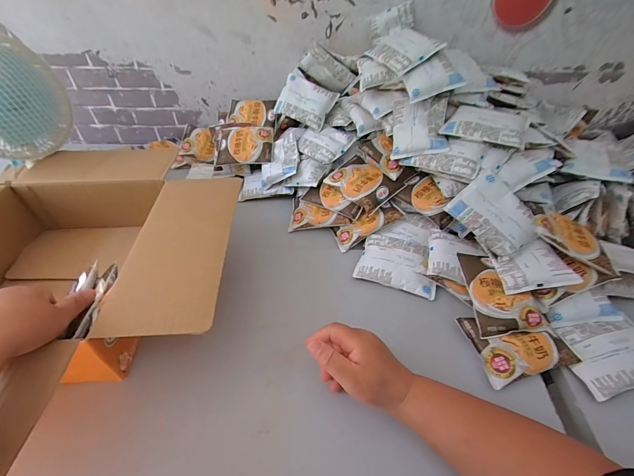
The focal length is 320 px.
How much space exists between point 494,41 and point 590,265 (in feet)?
1.73

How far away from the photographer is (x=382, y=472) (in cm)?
34.0

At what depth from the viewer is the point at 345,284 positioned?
519 millimetres

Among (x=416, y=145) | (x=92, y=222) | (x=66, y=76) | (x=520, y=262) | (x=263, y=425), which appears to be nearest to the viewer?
(x=263, y=425)

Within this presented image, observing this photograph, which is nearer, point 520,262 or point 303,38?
point 520,262

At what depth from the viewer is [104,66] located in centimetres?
76.3

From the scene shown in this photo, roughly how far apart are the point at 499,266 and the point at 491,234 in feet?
0.17

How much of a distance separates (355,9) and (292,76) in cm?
18.6

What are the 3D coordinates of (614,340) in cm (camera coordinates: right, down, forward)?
(39.4, 13.5, 42.1)

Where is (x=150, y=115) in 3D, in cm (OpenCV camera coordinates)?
(-44.2, -32.5, 84.2)

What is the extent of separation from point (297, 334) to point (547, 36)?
2.624ft

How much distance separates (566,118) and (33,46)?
1.23 meters

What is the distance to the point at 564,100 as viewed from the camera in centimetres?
77.4

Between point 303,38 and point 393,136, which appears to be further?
point 303,38

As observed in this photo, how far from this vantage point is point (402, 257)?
530 mm

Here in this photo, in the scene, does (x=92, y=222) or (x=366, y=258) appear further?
(x=92, y=222)

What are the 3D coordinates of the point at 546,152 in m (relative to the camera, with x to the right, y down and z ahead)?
(0.395, -0.147, 0.547)

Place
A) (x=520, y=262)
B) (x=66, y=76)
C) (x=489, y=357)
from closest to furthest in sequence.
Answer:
1. (x=489, y=357)
2. (x=520, y=262)
3. (x=66, y=76)

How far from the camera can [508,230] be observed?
475mm

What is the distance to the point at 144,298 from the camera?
37.5 centimetres

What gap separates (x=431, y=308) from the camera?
0.49 meters

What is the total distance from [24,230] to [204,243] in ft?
1.28

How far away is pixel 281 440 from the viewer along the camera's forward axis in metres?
0.36
